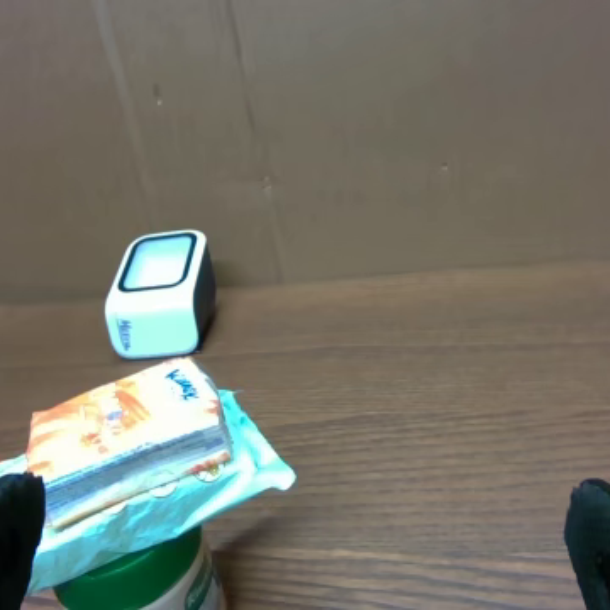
Question: Is nudging the white barcode scanner to the left in the camera frame the way to close the gap between it and the gripper?
Answer: no

Question: Taking x to grow rightward, would the offset dx = x_centre - x_object for the white barcode scanner be negative or positive?
Answer: positive

Question: Would a depth camera at this viewpoint give the white barcode scanner a lesser depth reading than the green-lidded jar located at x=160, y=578?
Answer: no

Question: Which direction of camera yaw, right or left, would bring the green-lidded jar closer to the middle of the image?
Answer: left

Question: If you rotated this photo by 180 degrees, would the green-lidded jar be the higher of the two, compared with the white barcode scanner?
Answer: yes

Question: Would lifting the green-lidded jar straight up in the picture leave it on the right side of the image?
Answer: no

